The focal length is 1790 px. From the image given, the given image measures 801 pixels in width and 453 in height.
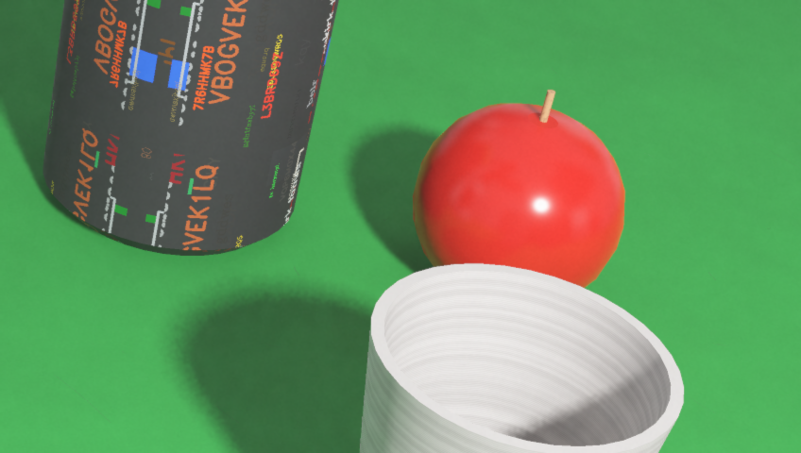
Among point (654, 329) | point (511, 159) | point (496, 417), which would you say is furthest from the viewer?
point (654, 329)

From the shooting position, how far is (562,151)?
1.777ft

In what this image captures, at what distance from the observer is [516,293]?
43.2 centimetres

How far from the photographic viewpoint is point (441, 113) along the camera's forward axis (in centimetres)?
68.1

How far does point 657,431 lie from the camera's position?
386 millimetres

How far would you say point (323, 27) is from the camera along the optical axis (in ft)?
1.763

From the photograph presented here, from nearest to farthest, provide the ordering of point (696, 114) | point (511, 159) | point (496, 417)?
point (496, 417) → point (511, 159) → point (696, 114)

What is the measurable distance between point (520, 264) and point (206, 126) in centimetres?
10.2

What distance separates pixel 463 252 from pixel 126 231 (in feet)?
0.337

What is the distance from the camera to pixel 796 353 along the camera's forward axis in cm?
58.7

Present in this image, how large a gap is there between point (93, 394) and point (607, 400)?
5.76 inches

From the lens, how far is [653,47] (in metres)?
0.781

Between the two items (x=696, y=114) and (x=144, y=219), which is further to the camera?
(x=696, y=114)

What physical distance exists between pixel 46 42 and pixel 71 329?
0.597ft

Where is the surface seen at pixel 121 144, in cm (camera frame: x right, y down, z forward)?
(-8.3, -2.4, 53.3)

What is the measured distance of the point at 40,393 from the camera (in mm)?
484

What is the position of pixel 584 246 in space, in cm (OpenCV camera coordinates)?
(5.5, 0.6, 54.2)

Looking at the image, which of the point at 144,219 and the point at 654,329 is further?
the point at 654,329

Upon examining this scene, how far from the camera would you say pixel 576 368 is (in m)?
0.433

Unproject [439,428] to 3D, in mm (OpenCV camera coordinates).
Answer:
(8, 42, 376)

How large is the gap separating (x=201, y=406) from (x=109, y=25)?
114mm

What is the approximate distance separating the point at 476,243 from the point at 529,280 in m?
0.110

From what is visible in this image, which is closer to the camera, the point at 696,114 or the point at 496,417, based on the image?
the point at 496,417
